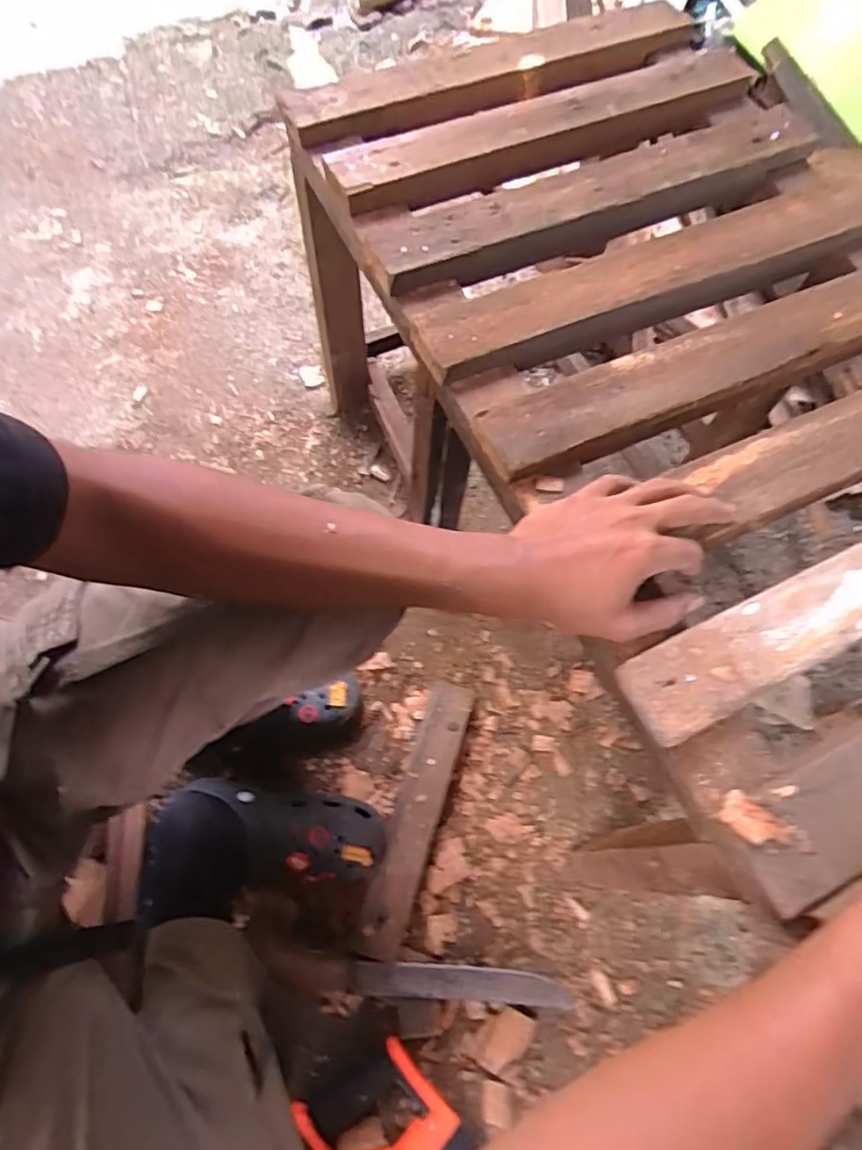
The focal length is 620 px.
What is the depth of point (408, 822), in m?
0.72
